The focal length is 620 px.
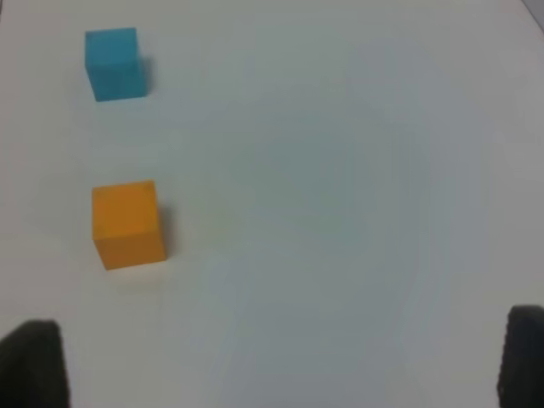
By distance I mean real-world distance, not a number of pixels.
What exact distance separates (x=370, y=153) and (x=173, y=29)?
0.220 metres

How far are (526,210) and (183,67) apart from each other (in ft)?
0.964

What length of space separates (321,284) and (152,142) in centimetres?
17.4

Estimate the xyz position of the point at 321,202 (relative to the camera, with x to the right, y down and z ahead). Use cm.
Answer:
(3.5, -0.1, 44.1)

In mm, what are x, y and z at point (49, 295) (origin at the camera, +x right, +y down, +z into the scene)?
(-140, 57, 389)

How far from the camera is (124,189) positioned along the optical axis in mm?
388

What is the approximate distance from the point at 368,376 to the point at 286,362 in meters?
0.048

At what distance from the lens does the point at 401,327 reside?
1.260 ft

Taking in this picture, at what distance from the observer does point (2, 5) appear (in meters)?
0.570

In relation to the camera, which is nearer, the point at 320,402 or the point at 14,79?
the point at 320,402

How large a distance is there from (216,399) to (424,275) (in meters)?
0.156

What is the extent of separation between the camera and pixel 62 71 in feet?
1.698

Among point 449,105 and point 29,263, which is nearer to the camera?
point 29,263

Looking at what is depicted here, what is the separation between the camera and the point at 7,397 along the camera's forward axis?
95mm

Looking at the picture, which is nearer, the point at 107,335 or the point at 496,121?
the point at 107,335

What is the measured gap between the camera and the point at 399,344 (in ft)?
1.238

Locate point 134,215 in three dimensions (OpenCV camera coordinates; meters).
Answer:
(-0.085, 0.007, 0.377)

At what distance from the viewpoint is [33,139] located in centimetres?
46.9

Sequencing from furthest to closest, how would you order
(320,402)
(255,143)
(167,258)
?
(255,143), (167,258), (320,402)

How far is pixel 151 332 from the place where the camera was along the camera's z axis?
376mm

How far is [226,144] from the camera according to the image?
0.472 metres

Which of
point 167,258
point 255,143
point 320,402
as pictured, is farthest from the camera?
point 255,143

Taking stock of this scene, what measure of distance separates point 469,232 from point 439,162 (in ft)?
0.211
